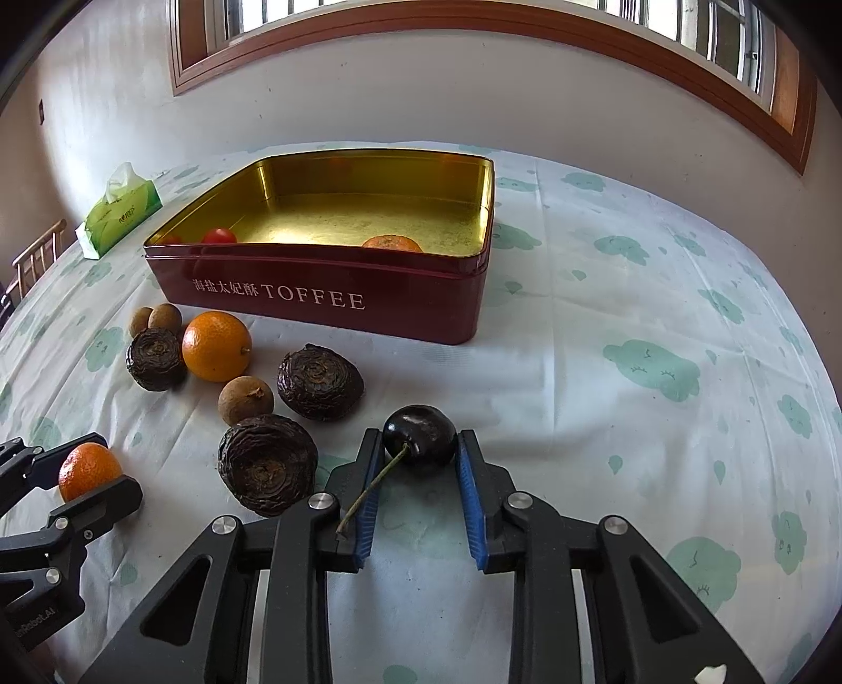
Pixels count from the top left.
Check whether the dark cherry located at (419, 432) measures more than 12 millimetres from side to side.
Yes.
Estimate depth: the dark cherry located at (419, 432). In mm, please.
It's roughly 111 millimetres from the lens.
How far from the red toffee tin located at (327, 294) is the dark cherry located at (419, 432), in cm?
Just about 8.5 centimetres.
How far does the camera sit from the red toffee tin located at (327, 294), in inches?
6.1 inches, roughly.
